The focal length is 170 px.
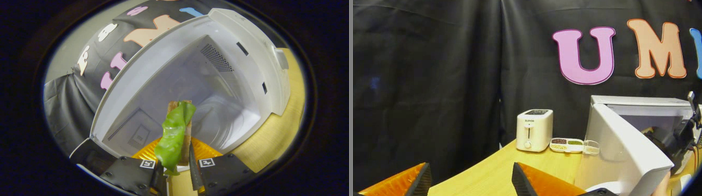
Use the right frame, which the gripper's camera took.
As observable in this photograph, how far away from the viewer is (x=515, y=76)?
0.902 meters

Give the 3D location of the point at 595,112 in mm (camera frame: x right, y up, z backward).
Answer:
(161, -37, -367)

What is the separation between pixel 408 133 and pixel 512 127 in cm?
57.2

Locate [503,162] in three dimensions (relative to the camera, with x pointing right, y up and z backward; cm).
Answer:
(-6.8, -25.0, -53.1)

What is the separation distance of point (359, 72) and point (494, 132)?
0.733 meters

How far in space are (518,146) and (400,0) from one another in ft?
2.641

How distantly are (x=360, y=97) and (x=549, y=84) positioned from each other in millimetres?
808

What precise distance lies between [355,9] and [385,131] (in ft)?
1.558

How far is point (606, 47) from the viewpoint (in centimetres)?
68.8

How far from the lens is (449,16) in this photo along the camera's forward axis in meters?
0.581

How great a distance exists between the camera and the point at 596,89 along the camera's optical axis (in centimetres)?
75.0

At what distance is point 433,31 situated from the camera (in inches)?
20.25

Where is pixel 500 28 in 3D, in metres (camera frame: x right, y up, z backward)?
(-0.134, 0.459, -0.889)

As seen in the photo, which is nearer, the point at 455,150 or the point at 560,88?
the point at 455,150

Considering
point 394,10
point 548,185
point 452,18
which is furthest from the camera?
point 452,18

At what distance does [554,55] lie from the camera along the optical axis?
831 mm

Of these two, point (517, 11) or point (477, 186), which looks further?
point (517, 11)

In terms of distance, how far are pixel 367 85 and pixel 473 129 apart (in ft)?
1.711

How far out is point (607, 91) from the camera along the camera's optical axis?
0.725 meters

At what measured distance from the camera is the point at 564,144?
0.713 m

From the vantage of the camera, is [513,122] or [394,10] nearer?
[394,10]

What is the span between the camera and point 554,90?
85.3 cm

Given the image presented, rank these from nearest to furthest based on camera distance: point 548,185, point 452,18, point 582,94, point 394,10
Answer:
point 548,185 < point 394,10 < point 452,18 < point 582,94
